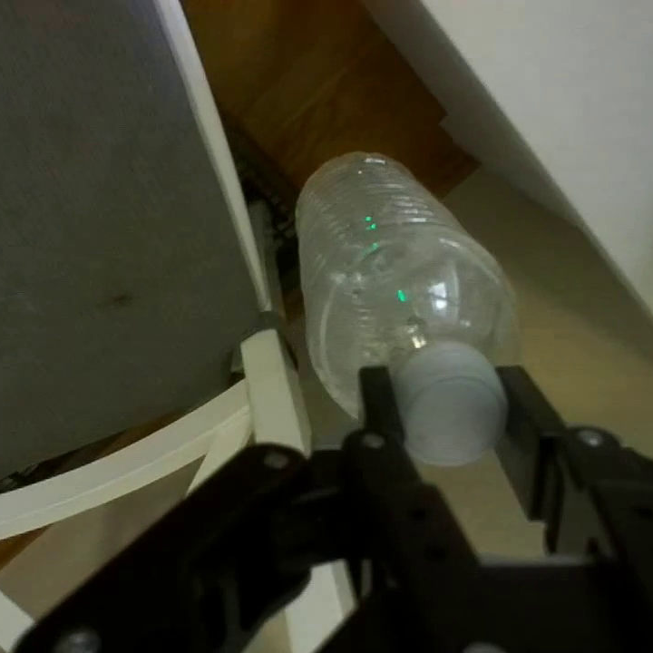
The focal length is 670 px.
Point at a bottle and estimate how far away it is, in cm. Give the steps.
Pixel: (408, 296)
Opposite edges: (305, 316), (514, 299)
Size in pixels = √((514 - 305)² + (316 - 299)²) = 210 px
Physical size ≈ 6.1 cm
Depth = focal length · physical size / size in pixels = 670 · 6.1 / 210 = 19.5 cm
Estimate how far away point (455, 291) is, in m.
0.184
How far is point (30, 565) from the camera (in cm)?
110.9
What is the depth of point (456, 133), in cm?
91.7
